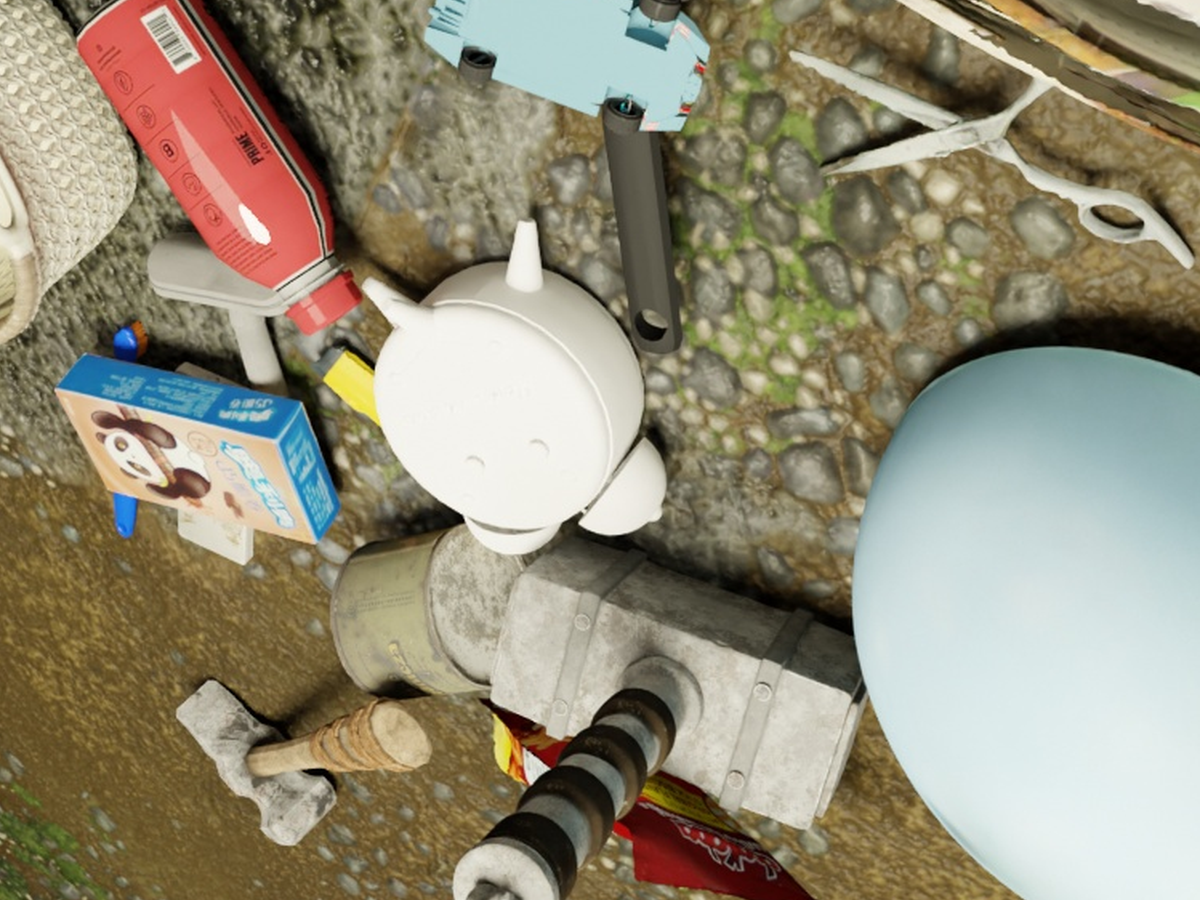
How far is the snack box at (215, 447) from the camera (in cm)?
83.0
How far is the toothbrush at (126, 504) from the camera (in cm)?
90.6
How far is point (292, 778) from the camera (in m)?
0.87
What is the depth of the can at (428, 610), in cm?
80.4
